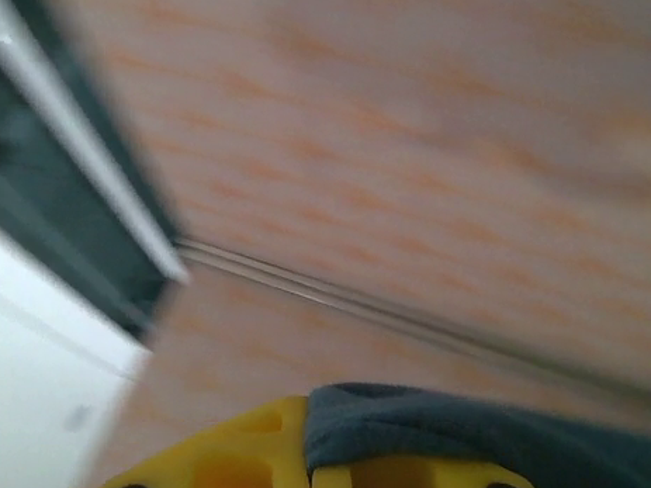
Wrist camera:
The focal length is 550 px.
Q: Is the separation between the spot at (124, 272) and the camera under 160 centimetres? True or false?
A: false
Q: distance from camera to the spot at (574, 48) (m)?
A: 0.342 metres
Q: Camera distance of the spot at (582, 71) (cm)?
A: 35.3 centimetres
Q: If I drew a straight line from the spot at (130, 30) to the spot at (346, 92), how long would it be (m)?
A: 0.201 metres
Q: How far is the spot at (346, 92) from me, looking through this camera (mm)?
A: 452 millimetres
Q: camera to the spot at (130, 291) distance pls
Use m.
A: 3.212 metres
